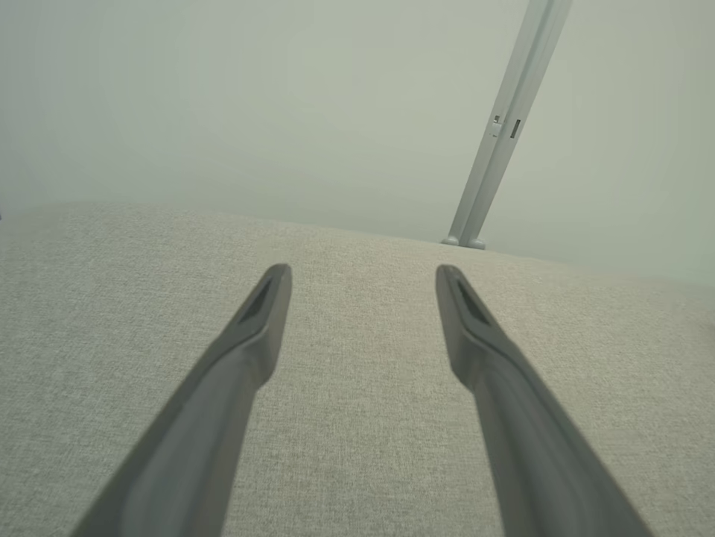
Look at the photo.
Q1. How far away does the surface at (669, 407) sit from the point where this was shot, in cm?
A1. 28.9 centimeters.

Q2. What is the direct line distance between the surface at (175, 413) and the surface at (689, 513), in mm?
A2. 313 millimeters.

